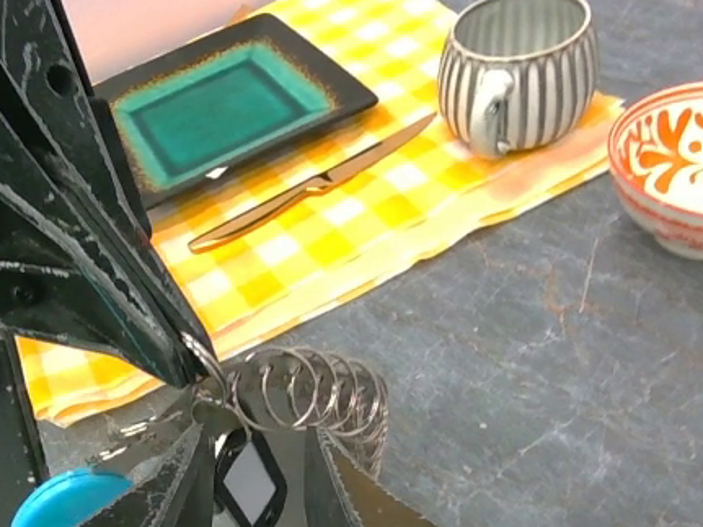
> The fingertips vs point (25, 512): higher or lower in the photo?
The fingertips are higher in the photo.
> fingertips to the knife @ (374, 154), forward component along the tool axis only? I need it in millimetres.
Projected onto the approach axis, the distance from the fingertips to the knife @ (374, 154) comes to 333 mm.
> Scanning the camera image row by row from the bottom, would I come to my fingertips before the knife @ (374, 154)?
Yes.
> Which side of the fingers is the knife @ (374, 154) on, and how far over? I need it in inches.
Measured left/right from the fingertips, the knife @ (374, 154) sits 3.2 in right.
